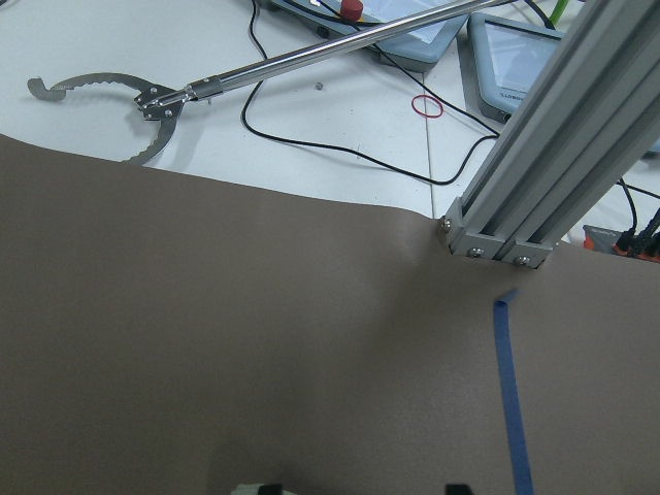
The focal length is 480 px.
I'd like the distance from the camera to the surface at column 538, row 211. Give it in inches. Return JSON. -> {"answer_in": 11.1}
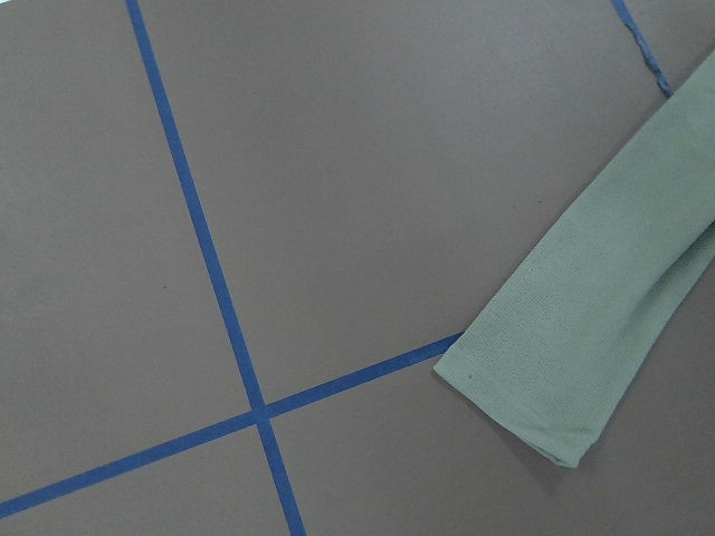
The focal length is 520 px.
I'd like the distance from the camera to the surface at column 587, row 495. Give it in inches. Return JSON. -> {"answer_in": 14.4}
